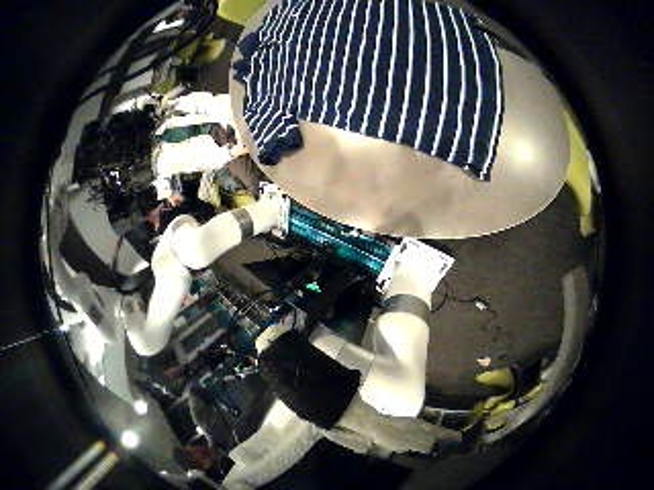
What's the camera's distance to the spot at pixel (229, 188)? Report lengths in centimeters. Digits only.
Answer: 132.5
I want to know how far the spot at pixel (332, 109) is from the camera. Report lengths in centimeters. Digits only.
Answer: 22.3
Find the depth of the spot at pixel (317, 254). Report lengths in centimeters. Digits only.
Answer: 44.1
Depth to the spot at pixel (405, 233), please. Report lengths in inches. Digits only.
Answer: 10.3
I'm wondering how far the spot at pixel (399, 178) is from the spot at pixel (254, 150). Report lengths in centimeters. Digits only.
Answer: 37.9
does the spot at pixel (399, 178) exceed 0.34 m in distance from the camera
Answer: no
